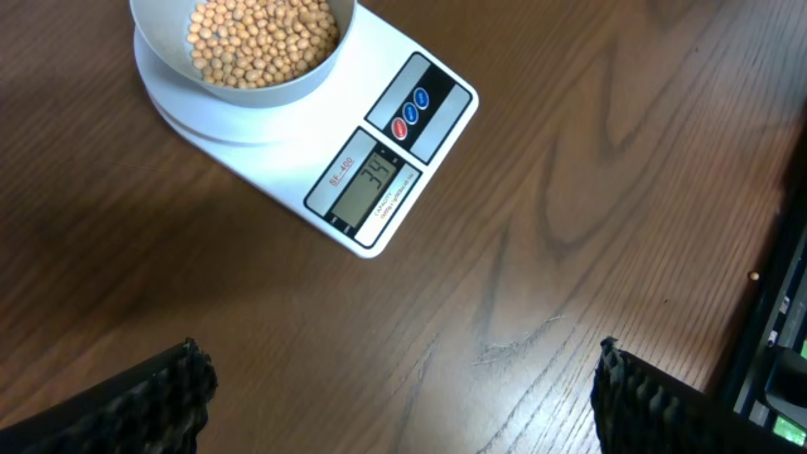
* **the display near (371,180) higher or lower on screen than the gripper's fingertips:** higher
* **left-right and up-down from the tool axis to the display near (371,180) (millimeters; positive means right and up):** (-24, -23)
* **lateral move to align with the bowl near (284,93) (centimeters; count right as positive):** -7
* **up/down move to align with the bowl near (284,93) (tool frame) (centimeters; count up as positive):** 4
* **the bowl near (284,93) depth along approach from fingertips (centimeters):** 17
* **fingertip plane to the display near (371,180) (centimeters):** 20
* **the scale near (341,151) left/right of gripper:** left
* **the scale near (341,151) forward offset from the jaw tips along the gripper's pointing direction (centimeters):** 20
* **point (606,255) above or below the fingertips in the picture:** above
